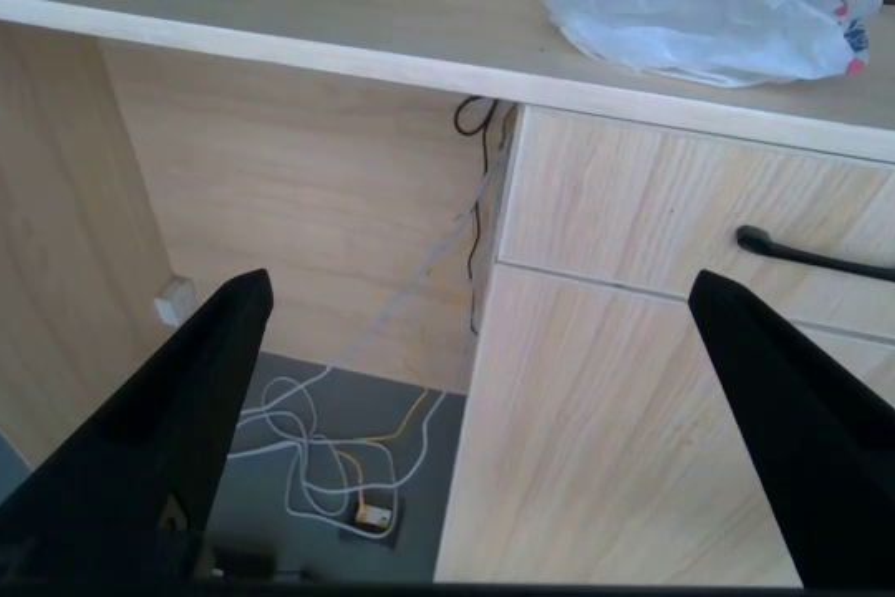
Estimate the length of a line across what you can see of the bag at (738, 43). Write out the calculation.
Real size ≈ 18.6 cm
Endpoints: (574, 43), (867, 43)
Apparent size = 867 - 574 = 293 px
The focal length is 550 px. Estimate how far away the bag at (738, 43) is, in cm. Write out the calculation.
Depth = focal length * real size / apparent size = 550 * 18.6 / 293 = 34.9 cm
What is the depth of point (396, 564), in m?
1.05
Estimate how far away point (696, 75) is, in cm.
34.8
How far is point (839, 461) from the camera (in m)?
0.08
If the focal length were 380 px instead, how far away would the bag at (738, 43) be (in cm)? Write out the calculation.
Depth = focal length * real size / apparent size = 380 * 18.6 / 293 = 24.1 cm
